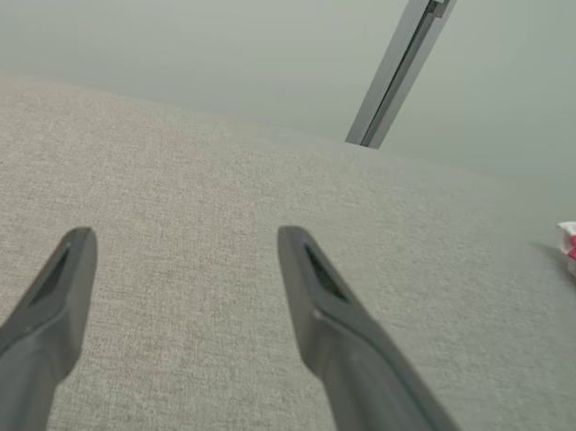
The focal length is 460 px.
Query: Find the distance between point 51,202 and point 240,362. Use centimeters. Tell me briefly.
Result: As the crow flies, point 51,202 to point 240,362 is 13.9 cm.
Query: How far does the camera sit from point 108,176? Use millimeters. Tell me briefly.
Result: In camera coordinates, point 108,176 has a depth of 286 mm.
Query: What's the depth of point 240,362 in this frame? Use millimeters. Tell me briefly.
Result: The depth of point 240,362 is 210 mm.
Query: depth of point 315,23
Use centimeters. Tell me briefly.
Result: Point 315,23 lies at roughly 67.0 cm from the camera.
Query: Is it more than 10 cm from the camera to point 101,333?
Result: yes
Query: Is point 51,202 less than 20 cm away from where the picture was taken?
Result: no
